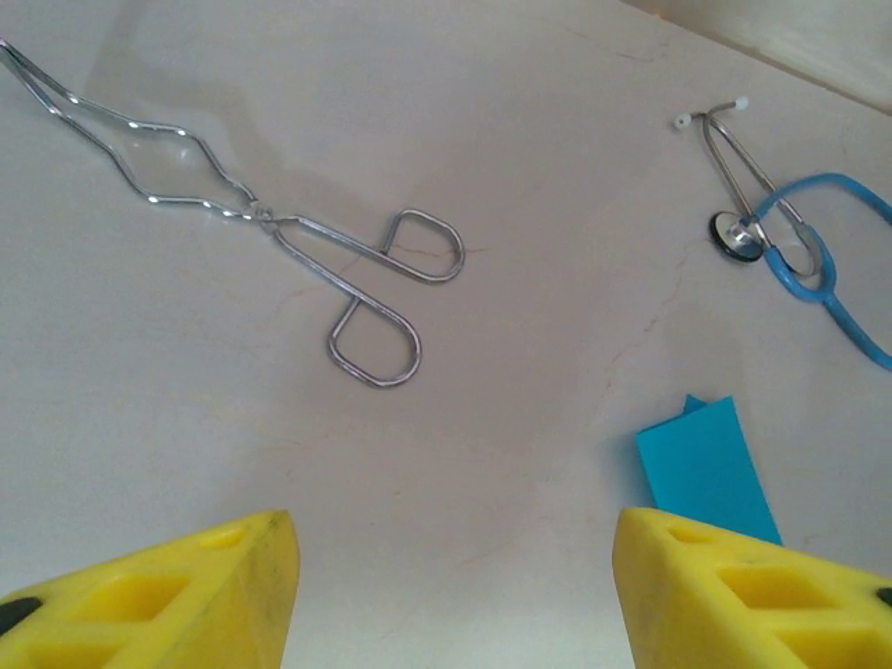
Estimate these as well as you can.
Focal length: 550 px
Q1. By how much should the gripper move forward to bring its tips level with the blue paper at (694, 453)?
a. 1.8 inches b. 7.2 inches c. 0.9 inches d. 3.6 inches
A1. b

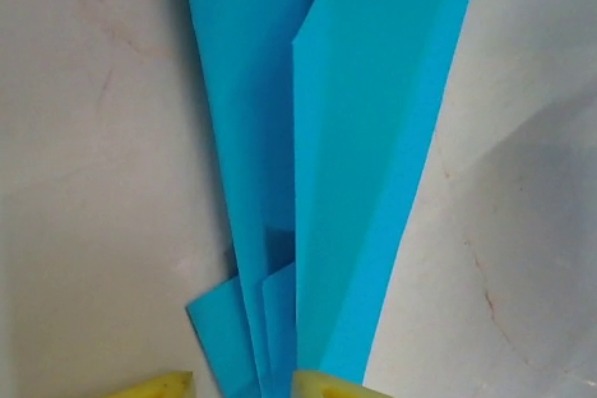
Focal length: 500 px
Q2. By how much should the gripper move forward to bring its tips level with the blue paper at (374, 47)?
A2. 0.9 inches

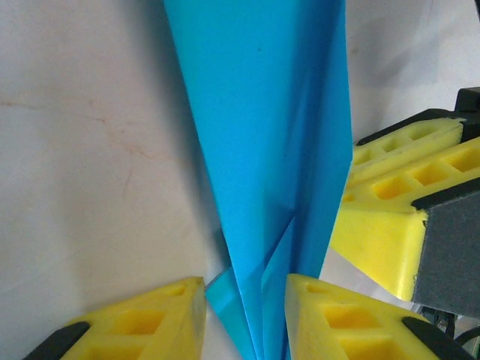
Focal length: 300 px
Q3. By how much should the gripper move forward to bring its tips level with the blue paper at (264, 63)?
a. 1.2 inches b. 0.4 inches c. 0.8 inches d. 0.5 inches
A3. a

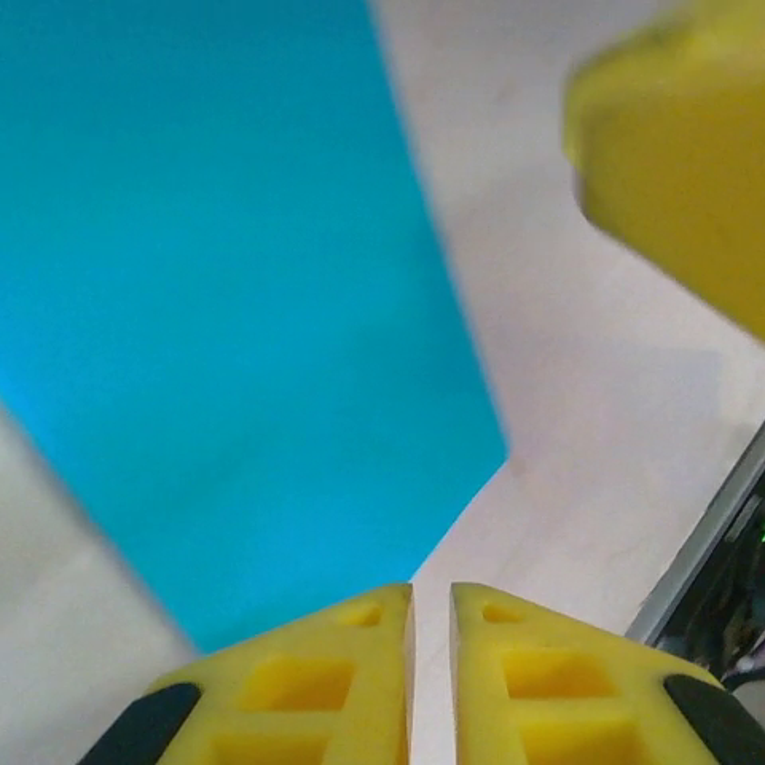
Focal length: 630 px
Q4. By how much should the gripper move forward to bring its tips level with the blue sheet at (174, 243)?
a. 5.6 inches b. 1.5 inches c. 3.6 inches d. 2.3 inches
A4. b

